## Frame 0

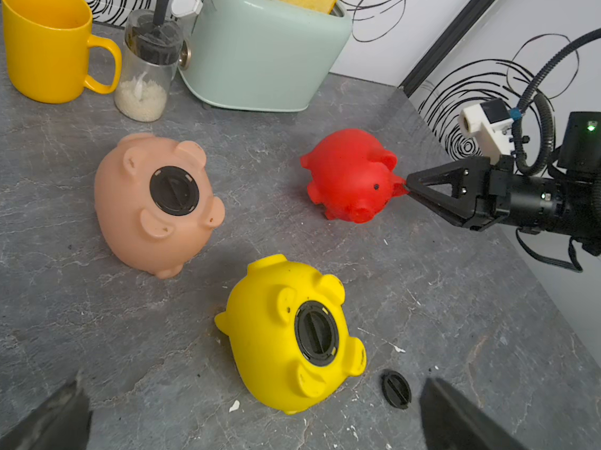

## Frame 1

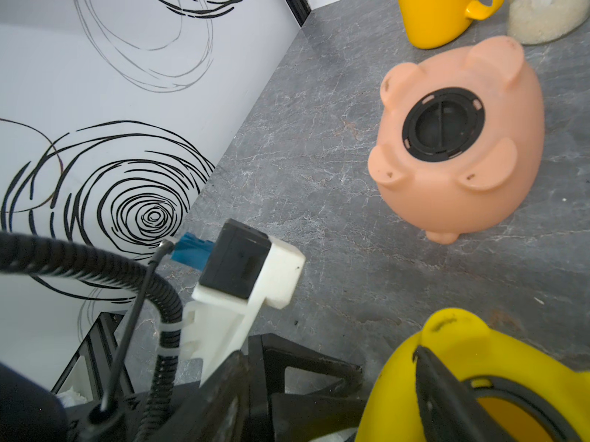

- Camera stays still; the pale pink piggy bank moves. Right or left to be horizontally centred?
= left
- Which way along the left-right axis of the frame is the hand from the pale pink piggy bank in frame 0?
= right
